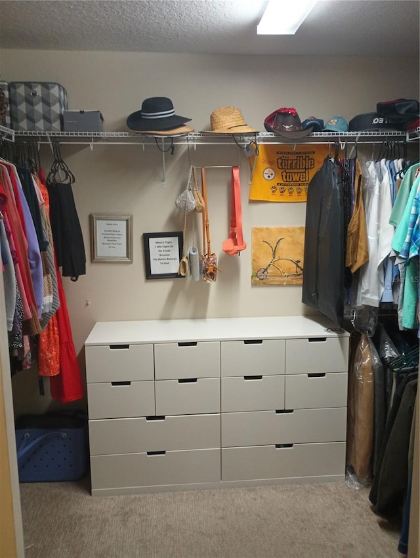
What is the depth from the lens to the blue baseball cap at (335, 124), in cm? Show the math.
Opposite edges: (324, 124), (348, 125)
Real size across the line of sight ≈ 14.2 cm
Apparent size = √((348 − 324)² + (125 − 124)²) = 24 px
Focal length ≈ 410 px
Distance from the camera = focal length × real size ÷ apparent size = 410 × 14.2 ÷ 24 = 242.6 cm
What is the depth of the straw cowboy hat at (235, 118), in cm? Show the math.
Opposite edges: (210, 130), (255, 130)
Real size across the line of sight ≈ 26.4 cm
Apparent size = 255 − 210 = 45 px
Distance from the camera = focal length × real size ÷ apparent size = 410 × 26.4 ÷ 45 = 240.5 cm
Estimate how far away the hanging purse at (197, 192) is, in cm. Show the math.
Opposite edges: (193, 166), (200, 212)
Real size across the line of sight ≈ 28.7 cm
Apparent size = √((200 − 193)² + (212 − 166)²) = 47 px
Distance from the camera = focal length × real size ÷ apparent size = 410 × 28.7 ÷ 47 = 250.4 cm
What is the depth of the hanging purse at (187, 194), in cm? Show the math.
Opposite edges: (191, 166), (190, 212)
Real size across the line of sight ≈ 27.6 cm
Apparent size = √((191 − 190)² + (212 − 166)²) = 46 px
Distance from the camera = focal length × real size ÷ apparent size = 410 × 27.6 ÷ 46 = 246.0 cm
